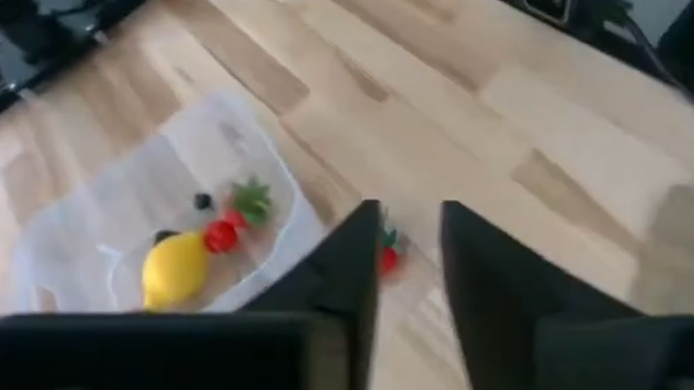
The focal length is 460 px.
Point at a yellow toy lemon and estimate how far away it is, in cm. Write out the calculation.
Location: (176, 265)
Edges: (142, 270), (207, 270)
Span in the image = 207 − 142 = 65 px
Real span ≈ 4.5 cm
Distance from the camera = focal length × real span / span in the image = 460 × 4.5 / 65 = 31.8 cm
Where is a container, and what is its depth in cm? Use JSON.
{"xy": [84, 246], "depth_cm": 39.8}
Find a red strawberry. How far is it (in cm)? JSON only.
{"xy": [220, 237], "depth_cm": 34.4}
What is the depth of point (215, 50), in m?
0.484
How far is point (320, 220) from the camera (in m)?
0.352
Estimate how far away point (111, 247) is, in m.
0.390
